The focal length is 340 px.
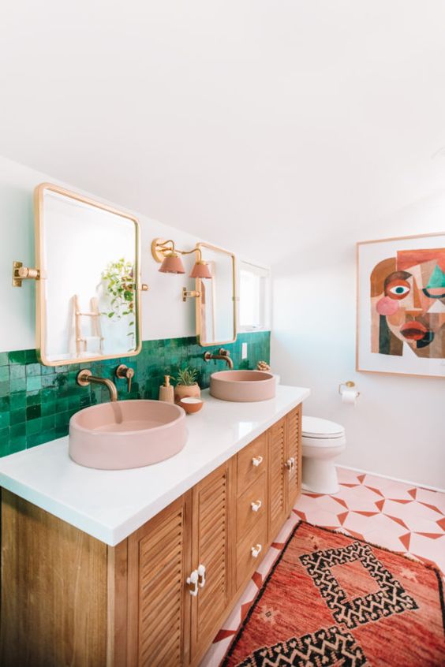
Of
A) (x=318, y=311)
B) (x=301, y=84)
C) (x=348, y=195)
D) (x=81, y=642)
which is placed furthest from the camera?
(x=318, y=311)

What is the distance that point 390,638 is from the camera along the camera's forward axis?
138 cm

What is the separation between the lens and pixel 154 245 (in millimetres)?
1819

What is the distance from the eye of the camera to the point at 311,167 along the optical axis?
1.80 metres

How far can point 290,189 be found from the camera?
1981 millimetres

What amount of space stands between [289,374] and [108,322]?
6.63 ft

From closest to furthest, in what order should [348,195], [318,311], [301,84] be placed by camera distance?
[301,84]
[348,195]
[318,311]

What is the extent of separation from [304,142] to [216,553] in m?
1.80

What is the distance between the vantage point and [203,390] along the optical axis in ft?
7.11

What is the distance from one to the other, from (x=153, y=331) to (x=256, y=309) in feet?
4.83

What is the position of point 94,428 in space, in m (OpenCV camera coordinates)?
(-0.51, 0.38, 1.34)

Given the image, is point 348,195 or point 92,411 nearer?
point 92,411

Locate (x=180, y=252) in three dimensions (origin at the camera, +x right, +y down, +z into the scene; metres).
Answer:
(-0.24, -0.47, 1.95)

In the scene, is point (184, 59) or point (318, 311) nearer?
point (184, 59)

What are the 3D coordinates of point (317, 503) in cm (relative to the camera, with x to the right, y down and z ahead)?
(66, 118, 234)

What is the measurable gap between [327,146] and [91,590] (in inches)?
77.1

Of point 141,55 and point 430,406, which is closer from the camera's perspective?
point 141,55

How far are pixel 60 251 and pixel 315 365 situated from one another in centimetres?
232

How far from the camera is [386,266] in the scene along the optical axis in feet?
8.63

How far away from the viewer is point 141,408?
1467mm

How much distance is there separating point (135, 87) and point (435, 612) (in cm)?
240

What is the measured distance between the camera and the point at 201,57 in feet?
3.37

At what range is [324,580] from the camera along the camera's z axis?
5.47 ft
